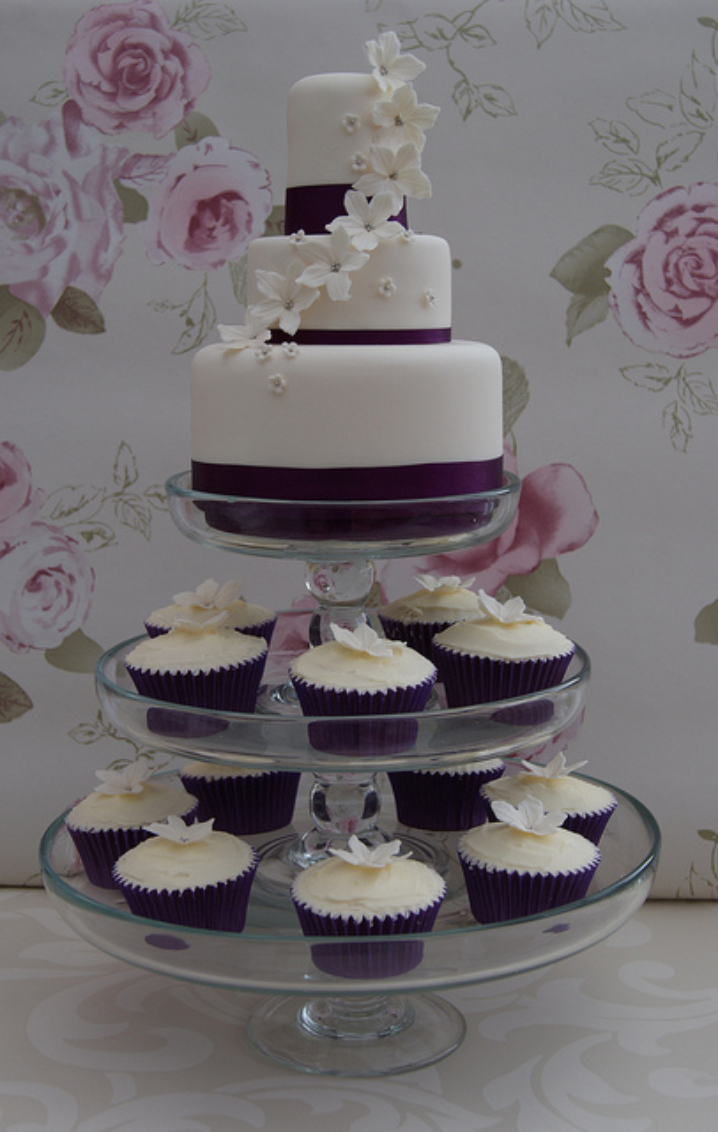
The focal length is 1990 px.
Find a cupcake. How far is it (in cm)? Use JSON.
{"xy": [366, 908], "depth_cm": 96.4}
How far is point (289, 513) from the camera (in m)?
0.962
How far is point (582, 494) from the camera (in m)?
1.266
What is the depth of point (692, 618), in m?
1.276
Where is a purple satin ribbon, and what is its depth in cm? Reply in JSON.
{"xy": [349, 481], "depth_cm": 96.1}
